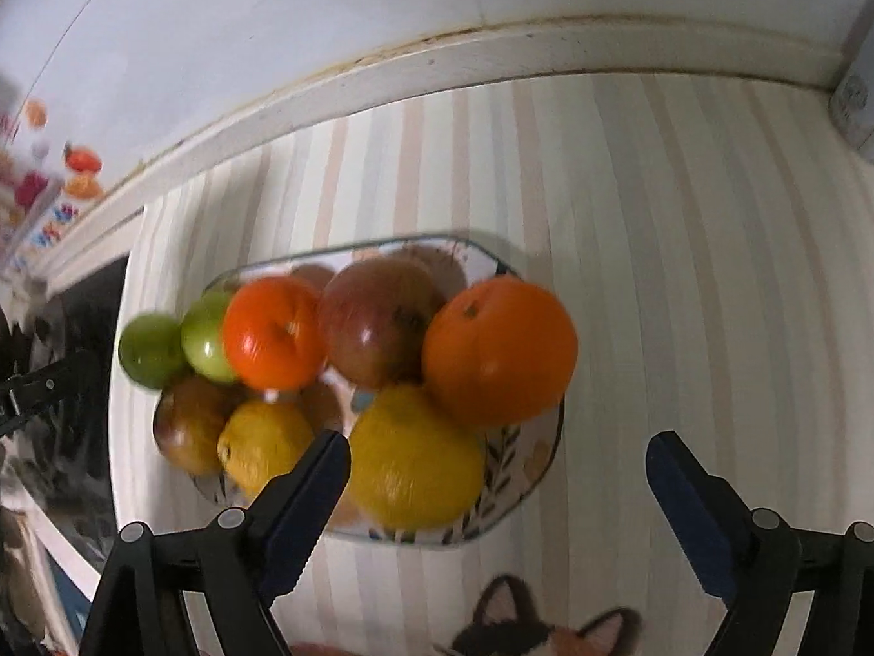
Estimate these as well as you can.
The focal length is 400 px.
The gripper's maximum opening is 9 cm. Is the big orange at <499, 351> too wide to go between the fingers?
No.
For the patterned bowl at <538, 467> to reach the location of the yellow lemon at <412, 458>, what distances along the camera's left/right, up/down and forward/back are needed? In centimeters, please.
5.1 to the left; 1.3 up; 2.8 back
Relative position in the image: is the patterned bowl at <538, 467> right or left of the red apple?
right
